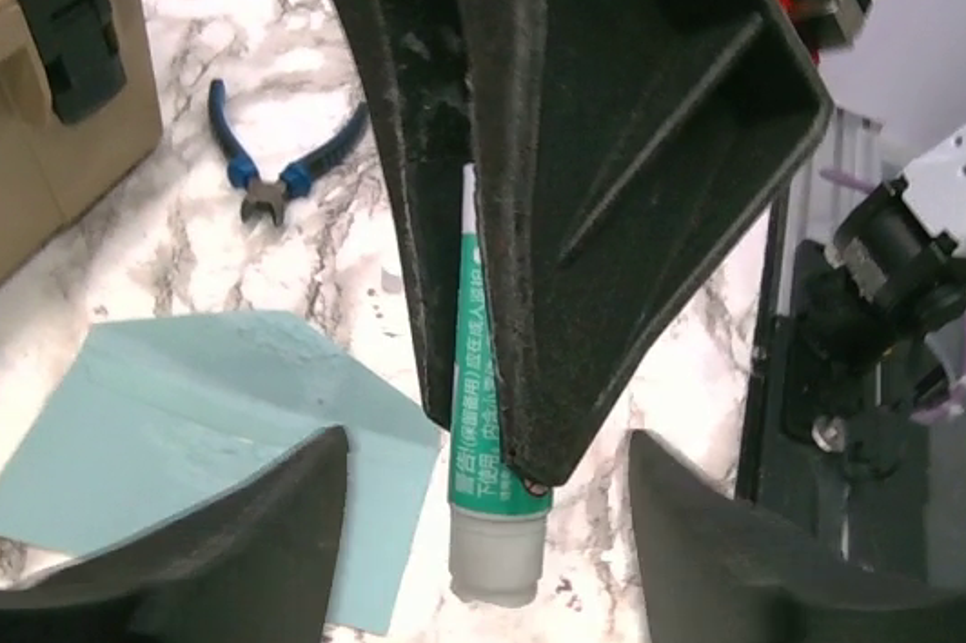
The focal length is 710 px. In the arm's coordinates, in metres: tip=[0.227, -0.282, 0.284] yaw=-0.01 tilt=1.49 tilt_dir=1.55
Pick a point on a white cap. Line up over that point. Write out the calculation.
White cap: pixel (492, 547)
Where the gripper would land: (487, 445)
Gap right in the image ≈ -0.001 m
Gap up in the image ≈ -0.027 m
Image right, in the arm's axes = (cos(yaw), sin(yaw)) = (cos(-0.01), sin(-0.01)) = (1.000, -0.010)
Image up, in the arm's axes = (-sin(yaw), cos(yaw)) = (0.010, 1.000)
Move = gap right * image right + gap up * image up = -0.001 * (1.000, -0.010) + (-0.027) * (0.010, 1.000) = (-0.001, -0.027) m
Goal = tip + move = (0.227, -0.282) + (-0.001, -0.027) = (0.226, -0.309) m
Length of the move = sqrt((-0.001)^2 + (-0.027)^2) = 0.027 m
Lined up to begin with (within 0.02 m)? 0.027 >= 0.02, so no
